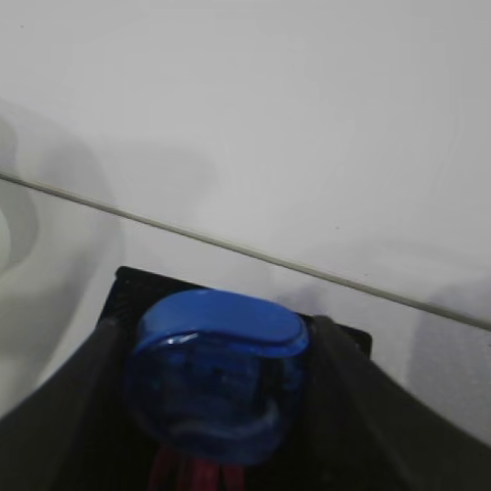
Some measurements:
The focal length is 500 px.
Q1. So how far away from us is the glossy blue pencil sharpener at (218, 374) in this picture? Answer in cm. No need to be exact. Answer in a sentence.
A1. In this image, the depth of the glossy blue pencil sharpener at (218, 374) is roughly 10cm.

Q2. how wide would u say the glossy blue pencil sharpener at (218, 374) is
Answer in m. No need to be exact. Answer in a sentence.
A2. The span of the glossy blue pencil sharpener at (218, 374) from edge to edge is 0.04m.

